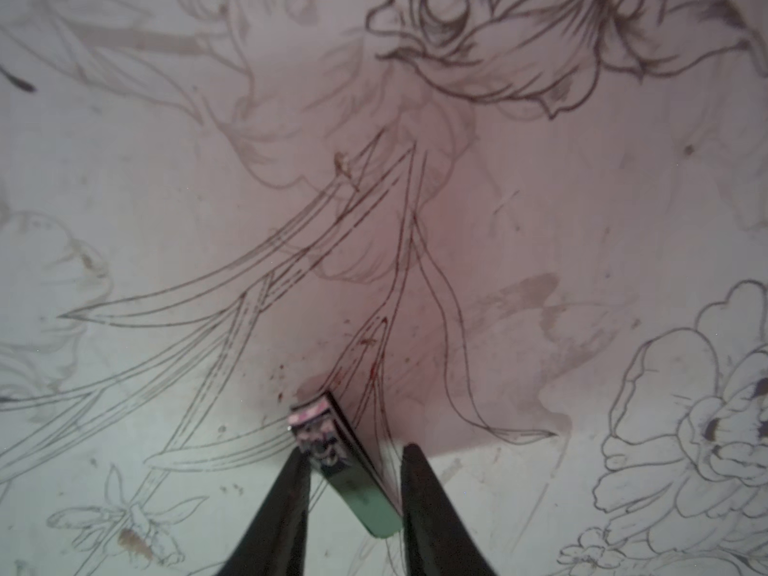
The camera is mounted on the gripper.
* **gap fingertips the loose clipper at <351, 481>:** 6 millimetres
